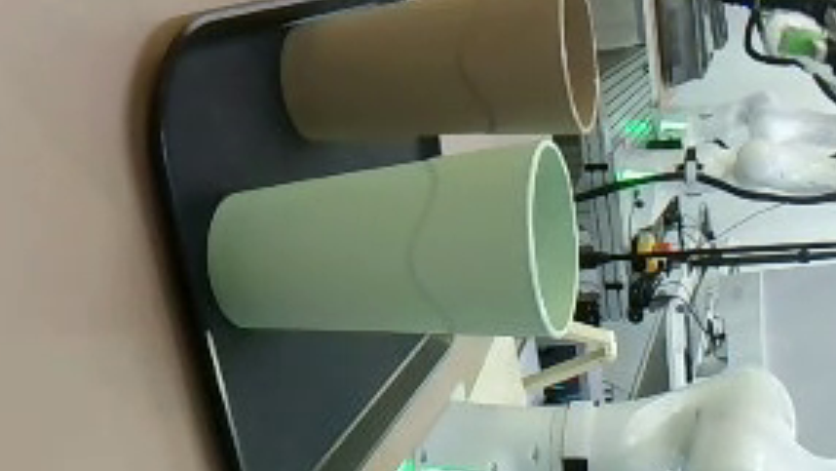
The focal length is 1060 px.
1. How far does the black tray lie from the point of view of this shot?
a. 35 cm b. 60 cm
b
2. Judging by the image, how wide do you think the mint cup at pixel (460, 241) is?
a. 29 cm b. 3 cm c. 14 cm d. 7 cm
d
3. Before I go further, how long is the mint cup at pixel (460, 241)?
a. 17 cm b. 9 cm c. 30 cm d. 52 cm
a
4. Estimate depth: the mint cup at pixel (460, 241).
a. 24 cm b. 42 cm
b
